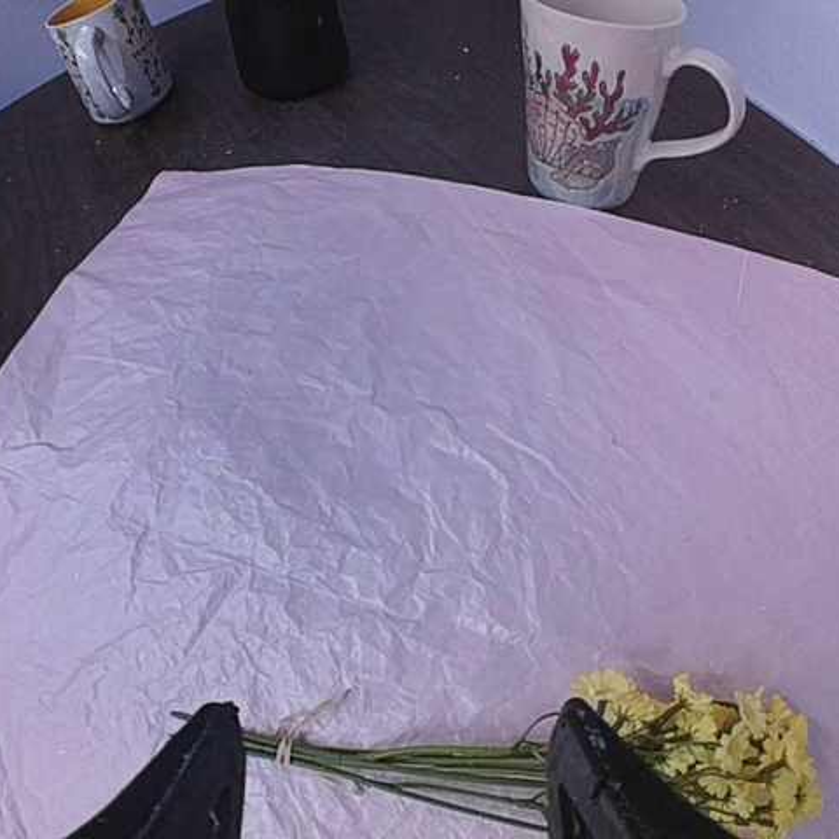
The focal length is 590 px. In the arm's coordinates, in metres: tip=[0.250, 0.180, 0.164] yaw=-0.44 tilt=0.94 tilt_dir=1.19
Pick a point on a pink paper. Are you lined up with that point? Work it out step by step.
Pink paper: at (441, 450)
Spot straight below the gripper: (422, 729)
Error right in the image ≈ 0.013 m
Error up in the image ≈ 0.129 m
Image right, in the arm's axes = (cos(yaw), sin(yaw)) = (cos(-0.44), sin(-0.44)) = (0.905, -0.426)
Image up, in the arm's axes = (-sin(yaw), cos(yaw)) = (0.426, 0.905)
Move = error right * image right + error up * image up = 0.013 * (0.905, -0.426) + 0.129 * (0.426, 0.905) = (0.067, 0.111) m
New position = tip + move = (0.250, 0.180) + (0.067, 0.111) = (0.317, 0.291) m
Distance to move = sqrt(0.067^2 + 0.111^2) = 0.130 m
Lined up (within 0.02 m)? 0.130 >= 0.02, so no
